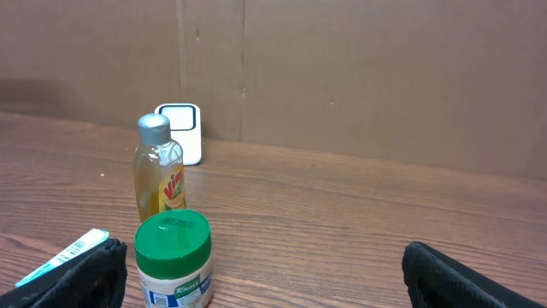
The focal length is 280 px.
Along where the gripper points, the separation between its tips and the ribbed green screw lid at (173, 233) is 122 mm.
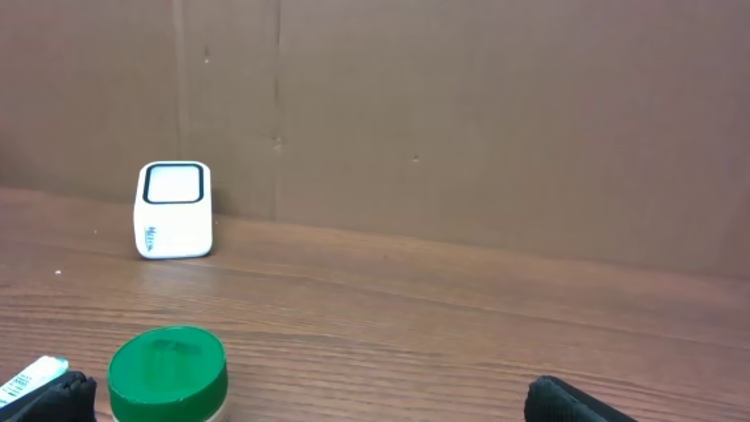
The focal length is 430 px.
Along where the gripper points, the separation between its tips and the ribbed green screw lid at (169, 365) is 122 mm.
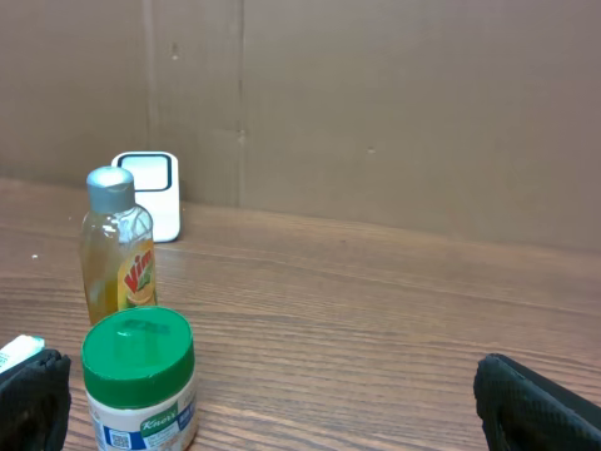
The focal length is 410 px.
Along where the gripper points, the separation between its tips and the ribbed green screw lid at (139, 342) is 122 mm.
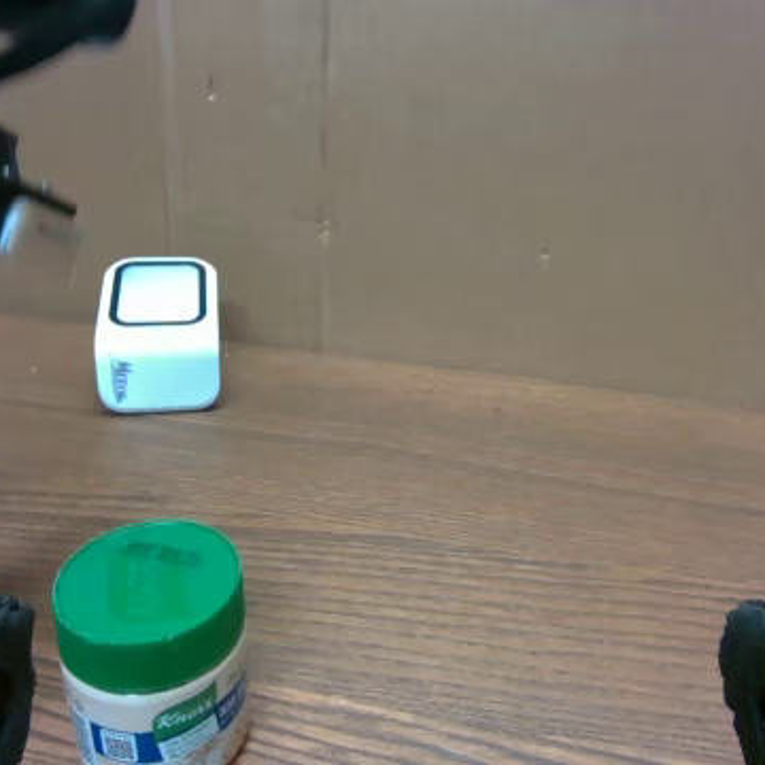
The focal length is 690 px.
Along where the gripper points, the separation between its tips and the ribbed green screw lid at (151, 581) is 122 mm.
